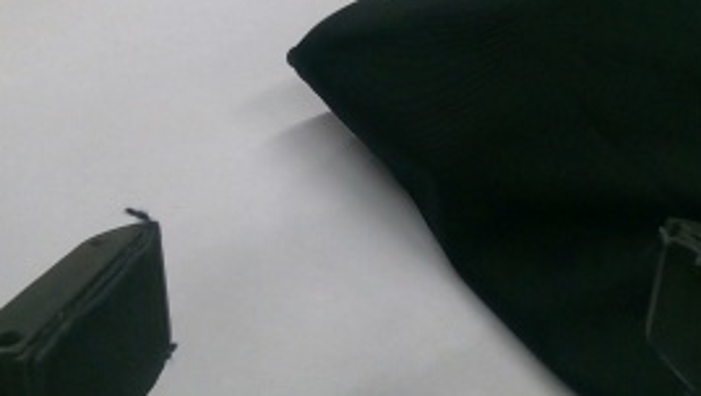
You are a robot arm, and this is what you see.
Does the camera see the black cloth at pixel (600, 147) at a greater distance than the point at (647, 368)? Yes
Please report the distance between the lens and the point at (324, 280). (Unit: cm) 17.0 cm
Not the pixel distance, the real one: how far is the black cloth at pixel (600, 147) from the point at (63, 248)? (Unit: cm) 16.6 cm
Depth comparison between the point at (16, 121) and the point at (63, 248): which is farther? The point at (16, 121)
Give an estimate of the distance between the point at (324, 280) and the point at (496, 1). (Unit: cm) 10.5 cm
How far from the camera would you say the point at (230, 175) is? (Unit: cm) 20.2 cm
